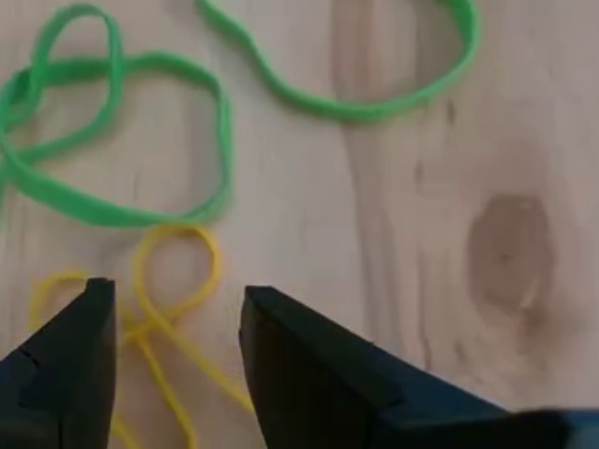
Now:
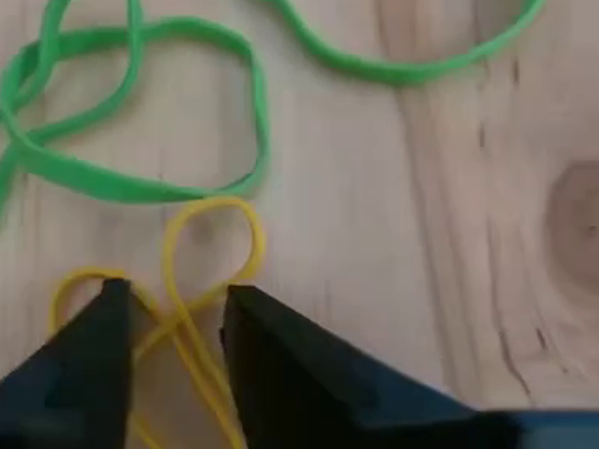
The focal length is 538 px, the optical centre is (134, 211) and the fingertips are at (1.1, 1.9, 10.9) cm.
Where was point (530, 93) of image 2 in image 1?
[463, 133]
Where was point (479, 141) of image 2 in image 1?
[416, 174]
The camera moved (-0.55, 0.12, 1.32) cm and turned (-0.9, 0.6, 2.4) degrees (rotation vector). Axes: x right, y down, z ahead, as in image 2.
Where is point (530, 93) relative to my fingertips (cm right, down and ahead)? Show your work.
Same point in image 1: (463, 133)
Lens distortion: small
Corrected for the turn = (463, 133) rotated by (0.9, -0.6, -2.4) degrees = (452, 111)
Parallax in x = 452 − 530 = -78 px
Pixels from centre = 452 − 134 = 318 px
Depth = (focal length × move right − pixels from centre × move ahead) / parallax = (538 × (-0.55) − 318 × 1.32) / (-78) = (-295.9 − 419.76) / (-78) = -715.66 / (-78) = 9.2 cm
Right of the camera = (x − centre x) × depth / focal length = (530 − 134) × 9.2 / 538 = 6.8 cm
Down from the camera = (y − centre y) × depth / focal length = (93 − 211) × 9.2 / 538 = -2.0 cm
From the fingertips = (right, down, depth) − fingertips = (6.8, -2.0, 9.2) − (1.1, 1.9, 10.9) = (5.7, -3.9, -1.7) cm
Between the fingers? no
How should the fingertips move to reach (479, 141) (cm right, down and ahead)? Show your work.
Same point in image 1: (416, 174)
Lens distortion: small
Corrected for the turn = (416, 174) rotated by (0.9, -0.6, -2.4) degrees = (407, 154)
Parallax in x = 407 − 479 = -72 px
Pixels from centre = 407 − 134 = 273 px
Depth = (focal length × move right − pixels from centre × move ahead) / parallax = (538 × (-0.55) − 273 × 1.32) / (-72) = (-295.9 − 360.36) / (-72) = -656.26 / (-72) = 9.1 cm
Right of the camera = (x − centre x) × depth / focal length = (479 − 134) × 9.1 / 538 = 5.8 cm
Down from the camera = (y − centre y) × depth / focal length = (141 − 211) × 9.1 / 538 = -1.2 cm
From the fingertips = (right, down, depth) − fingertips = (5.8, -1.2, 9.1) − (1.1, 1.9, 10.9) = (4.7, -3.1, -1.8) cm
Between the fingers? no
